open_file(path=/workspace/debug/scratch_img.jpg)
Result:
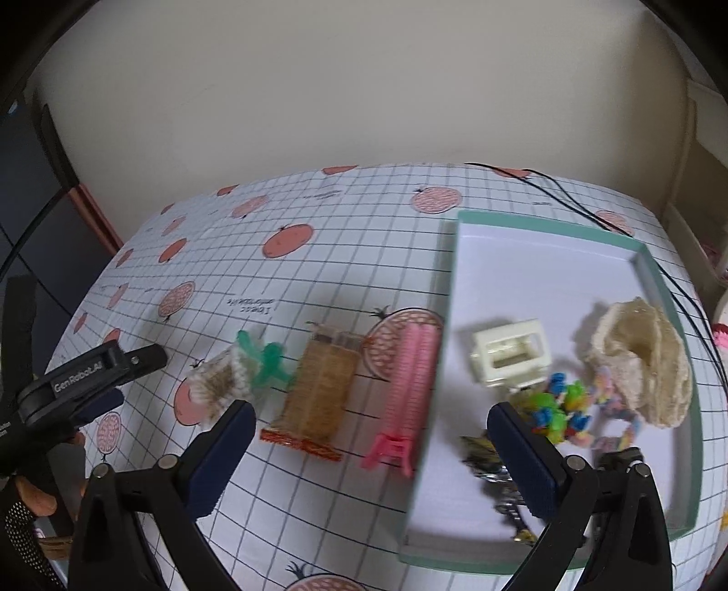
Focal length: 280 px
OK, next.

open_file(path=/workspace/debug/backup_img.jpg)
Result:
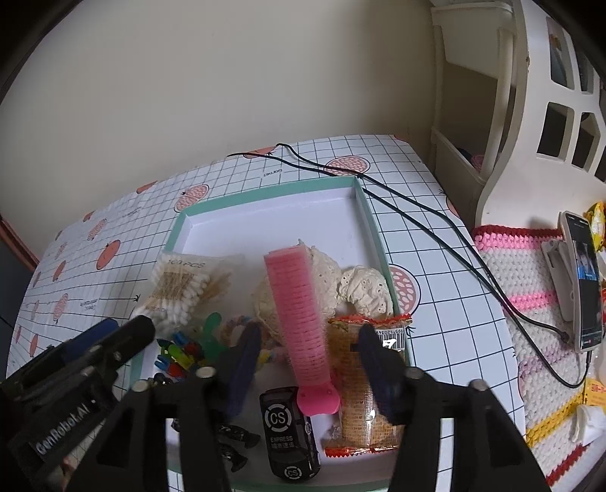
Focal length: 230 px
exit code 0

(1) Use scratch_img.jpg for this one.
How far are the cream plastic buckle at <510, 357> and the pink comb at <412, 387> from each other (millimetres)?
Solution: 68
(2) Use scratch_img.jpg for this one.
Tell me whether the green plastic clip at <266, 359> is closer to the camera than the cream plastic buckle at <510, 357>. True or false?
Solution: false
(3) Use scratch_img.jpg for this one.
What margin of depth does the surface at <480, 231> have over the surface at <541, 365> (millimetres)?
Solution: 109
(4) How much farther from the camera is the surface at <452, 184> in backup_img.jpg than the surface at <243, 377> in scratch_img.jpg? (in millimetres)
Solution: 172
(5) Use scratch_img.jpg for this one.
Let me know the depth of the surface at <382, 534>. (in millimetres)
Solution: 137
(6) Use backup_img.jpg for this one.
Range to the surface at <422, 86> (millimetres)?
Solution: 309
